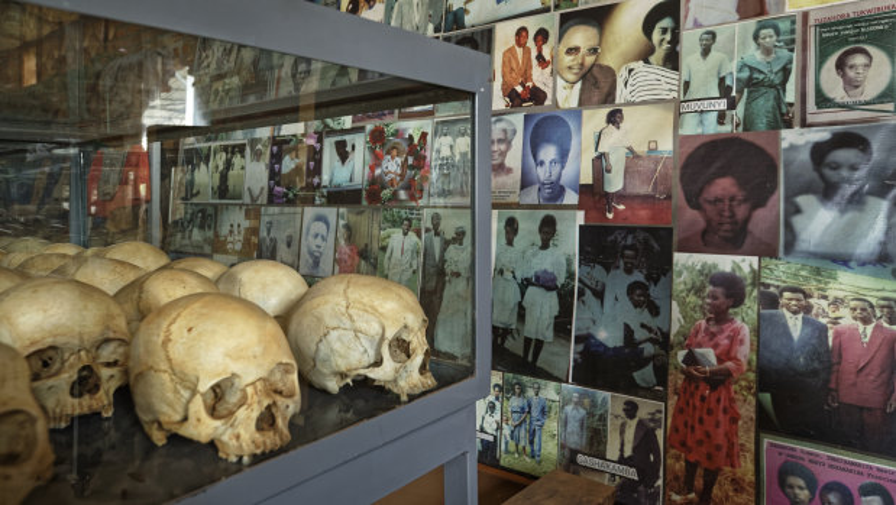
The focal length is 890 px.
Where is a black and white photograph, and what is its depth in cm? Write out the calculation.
Pixel: (623, 310)
Edges: (621, 392), (624, 226)
Span in the image = √((624 − 621)² + (392 − 226)²) = 166 px
Physical span ≈ 14.6 cm
Depth = focal length × physical span ÷ span in the image = 890 × 14.6 ÷ 166 = 78.3 cm
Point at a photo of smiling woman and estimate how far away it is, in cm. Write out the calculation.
Pixel: (728, 194)
Edges: (725, 253), (731, 135)
Span in the image = √((731 − 725)² + (253 − 135)²) = 118 px
Physical span ≈ 9.7 cm
Depth = focal length × physical span ÷ span in the image = 890 × 9.7 ÷ 118 = 73.2 cm
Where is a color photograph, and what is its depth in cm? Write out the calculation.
Pixel: (533, 291)
Edges: (531, 375), (536, 210)
Span in the image = √((536 − 531)² + (375 − 210)²) = 165 px
Physical span ≈ 15.6 cm
Depth = focal length × physical span ÷ span in the image = 890 × 15.6 ÷ 165 = 84.1 cm
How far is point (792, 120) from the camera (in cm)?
68.8
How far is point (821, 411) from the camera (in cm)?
68.2
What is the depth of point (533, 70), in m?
0.83
